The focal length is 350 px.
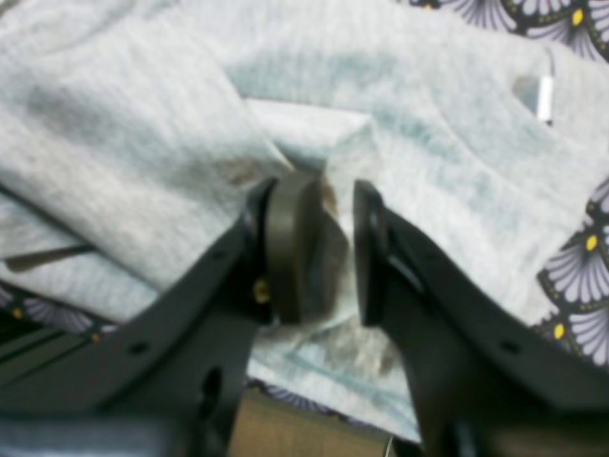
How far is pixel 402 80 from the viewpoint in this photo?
115mm

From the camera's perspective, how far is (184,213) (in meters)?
0.13

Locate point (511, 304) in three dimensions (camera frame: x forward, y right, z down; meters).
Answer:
(0.128, 0.079, 0.029)

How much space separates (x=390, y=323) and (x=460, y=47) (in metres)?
0.09

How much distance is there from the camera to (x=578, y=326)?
134 millimetres

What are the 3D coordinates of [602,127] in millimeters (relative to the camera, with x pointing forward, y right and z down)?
(115, 105, -36)

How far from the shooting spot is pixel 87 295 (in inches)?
5.70

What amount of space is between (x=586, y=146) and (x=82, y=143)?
17.9 centimetres

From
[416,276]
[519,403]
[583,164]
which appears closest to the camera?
[519,403]

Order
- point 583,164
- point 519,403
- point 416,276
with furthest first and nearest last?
point 583,164 → point 416,276 → point 519,403

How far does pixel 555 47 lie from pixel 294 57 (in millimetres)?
87

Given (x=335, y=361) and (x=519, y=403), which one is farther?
(x=335, y=361)

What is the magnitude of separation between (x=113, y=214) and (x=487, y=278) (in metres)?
0.14

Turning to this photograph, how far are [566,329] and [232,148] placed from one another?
0.15m

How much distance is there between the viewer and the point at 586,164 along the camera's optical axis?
4.58 inches

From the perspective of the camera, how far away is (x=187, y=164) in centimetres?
12.5

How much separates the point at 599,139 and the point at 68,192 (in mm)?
190

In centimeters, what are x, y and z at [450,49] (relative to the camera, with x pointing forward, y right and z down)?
(11.0, 4.8, -5.8)

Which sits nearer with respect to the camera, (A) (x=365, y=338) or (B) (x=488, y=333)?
(B) (x=488, y=333)

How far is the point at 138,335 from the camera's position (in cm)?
6.3

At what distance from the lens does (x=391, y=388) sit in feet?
0.43

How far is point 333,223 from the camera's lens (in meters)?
0.12

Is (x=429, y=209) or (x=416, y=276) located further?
(x=429, y=209)
